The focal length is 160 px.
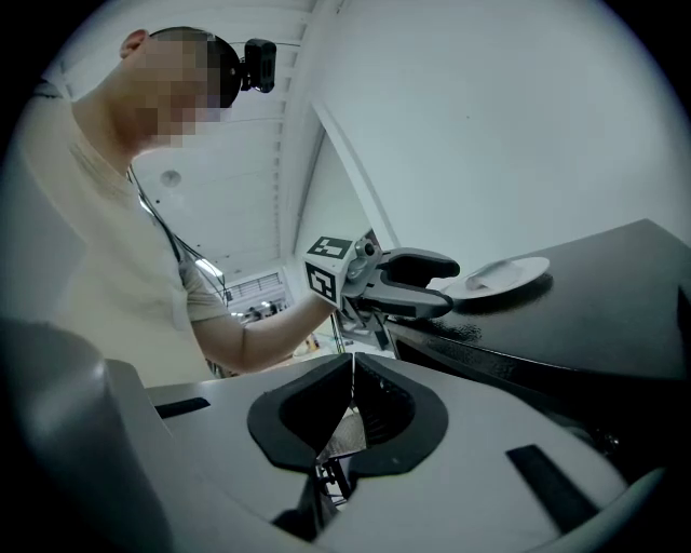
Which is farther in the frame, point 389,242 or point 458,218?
point 389,242

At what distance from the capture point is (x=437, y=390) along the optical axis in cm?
6.1

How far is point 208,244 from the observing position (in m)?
2.475

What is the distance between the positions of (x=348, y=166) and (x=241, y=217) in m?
2.449

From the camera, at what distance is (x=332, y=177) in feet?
4.731

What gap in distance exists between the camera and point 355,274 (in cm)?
19.4

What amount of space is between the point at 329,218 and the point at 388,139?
4.231ft

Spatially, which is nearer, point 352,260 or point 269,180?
point 352,260

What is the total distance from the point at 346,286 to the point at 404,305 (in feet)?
0.234

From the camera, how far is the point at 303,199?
2.210 metres

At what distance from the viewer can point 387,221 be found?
69.2 cm

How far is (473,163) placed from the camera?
1.075 ft

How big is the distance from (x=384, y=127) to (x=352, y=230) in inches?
37.60

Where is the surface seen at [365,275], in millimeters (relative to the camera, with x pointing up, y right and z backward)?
(-1, 16, -198)

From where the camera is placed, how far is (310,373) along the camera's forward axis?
0.259 ft

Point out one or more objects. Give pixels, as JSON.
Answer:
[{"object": "plate", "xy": [506, 273]}]

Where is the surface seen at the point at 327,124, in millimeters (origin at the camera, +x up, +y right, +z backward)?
(945, -157, -802)
